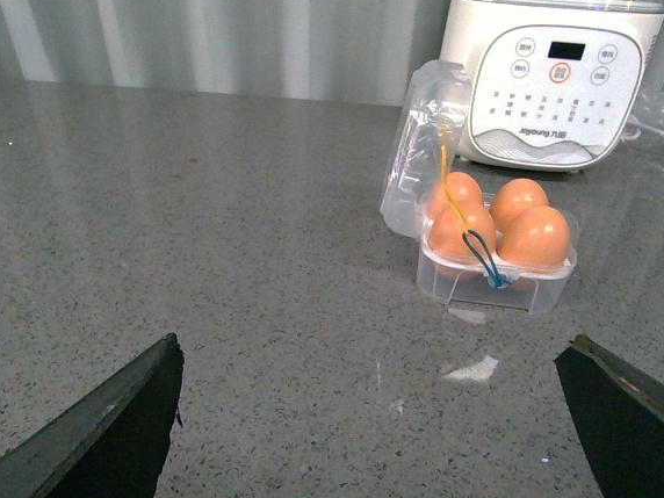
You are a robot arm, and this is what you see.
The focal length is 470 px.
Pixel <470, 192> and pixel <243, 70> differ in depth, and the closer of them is pixel <470, 192>.
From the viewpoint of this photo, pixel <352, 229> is 399 mm away.
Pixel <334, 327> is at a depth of 289 mm.
